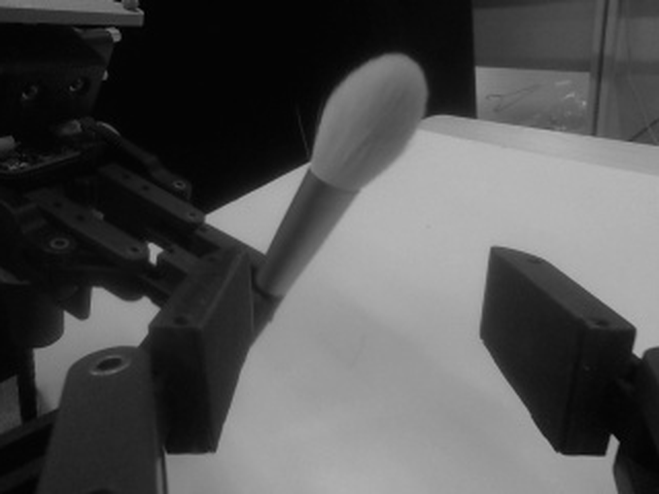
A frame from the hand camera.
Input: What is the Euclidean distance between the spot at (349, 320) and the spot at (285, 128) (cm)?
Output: 86.1
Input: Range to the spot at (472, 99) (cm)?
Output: 134.7
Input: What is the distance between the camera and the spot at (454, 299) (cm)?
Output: 31.6
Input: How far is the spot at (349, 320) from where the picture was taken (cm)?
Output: 32.4
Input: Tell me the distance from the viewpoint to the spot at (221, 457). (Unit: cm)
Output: 25.6
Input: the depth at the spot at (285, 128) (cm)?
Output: 110.3
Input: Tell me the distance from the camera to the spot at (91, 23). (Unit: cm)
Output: 16.0
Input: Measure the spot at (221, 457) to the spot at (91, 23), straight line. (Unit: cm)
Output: 22.5
